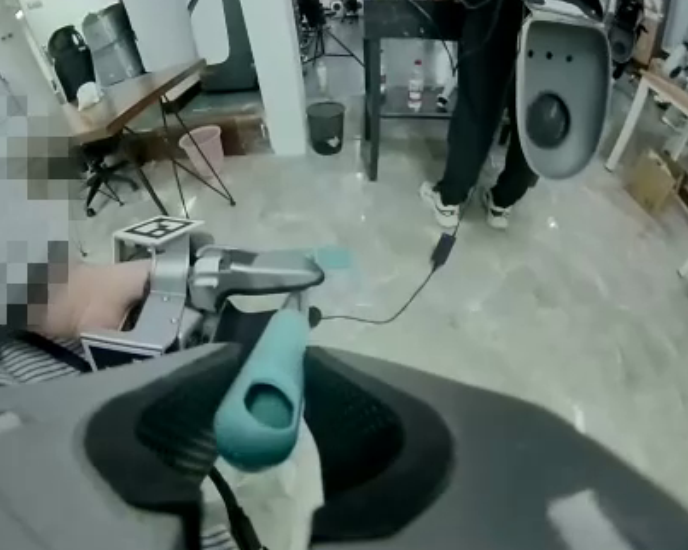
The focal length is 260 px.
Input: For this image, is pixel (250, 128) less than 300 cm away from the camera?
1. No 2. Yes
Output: 2
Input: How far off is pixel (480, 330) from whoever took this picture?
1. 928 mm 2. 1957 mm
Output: 1
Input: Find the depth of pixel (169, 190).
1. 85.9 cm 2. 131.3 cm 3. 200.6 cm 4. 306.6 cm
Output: 2
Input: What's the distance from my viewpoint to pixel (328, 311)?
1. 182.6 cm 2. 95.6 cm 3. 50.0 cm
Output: 2
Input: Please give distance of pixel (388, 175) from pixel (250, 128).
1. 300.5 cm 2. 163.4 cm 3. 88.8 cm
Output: 3
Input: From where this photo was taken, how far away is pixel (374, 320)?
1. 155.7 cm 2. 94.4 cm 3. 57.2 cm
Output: 2
